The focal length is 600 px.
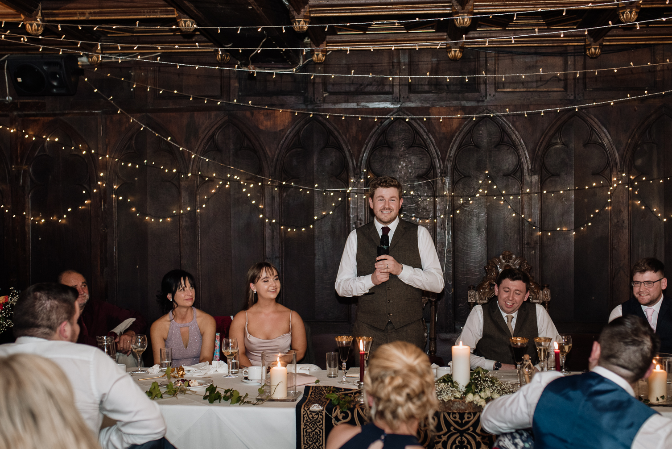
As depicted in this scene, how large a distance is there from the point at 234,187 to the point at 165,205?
0.72 meters

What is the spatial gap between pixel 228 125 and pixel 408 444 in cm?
470

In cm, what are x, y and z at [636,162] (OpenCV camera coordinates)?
(282, -58, 551)

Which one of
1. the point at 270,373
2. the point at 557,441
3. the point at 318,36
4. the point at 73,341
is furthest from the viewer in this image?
the point at 318,36

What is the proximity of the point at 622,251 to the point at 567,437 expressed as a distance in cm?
425

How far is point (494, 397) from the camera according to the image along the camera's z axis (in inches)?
102

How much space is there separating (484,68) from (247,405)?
4075 millimetres

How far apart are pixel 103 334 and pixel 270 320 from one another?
5.02ft

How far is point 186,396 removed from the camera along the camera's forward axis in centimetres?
290

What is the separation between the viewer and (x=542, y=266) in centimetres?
557

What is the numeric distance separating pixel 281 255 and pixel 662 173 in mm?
3672

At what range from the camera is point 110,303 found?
544 cm

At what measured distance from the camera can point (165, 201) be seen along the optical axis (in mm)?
5965

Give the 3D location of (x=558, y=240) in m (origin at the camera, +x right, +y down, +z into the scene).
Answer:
(2.10, 0.15, 5.55)

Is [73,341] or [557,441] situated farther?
[73,341]

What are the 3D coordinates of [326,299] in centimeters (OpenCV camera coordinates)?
(-9, 73, 579)

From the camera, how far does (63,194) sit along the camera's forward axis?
6.05m

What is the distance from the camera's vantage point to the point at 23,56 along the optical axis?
18.9 feet

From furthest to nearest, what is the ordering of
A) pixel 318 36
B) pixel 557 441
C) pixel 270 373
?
1. pixel 318 36
2. pixel 270 373
3. pixel 557 441

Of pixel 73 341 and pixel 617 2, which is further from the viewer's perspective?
pixel 617 2

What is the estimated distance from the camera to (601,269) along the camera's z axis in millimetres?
5522

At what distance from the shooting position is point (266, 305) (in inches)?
154

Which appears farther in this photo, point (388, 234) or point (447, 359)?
point (447, 359)
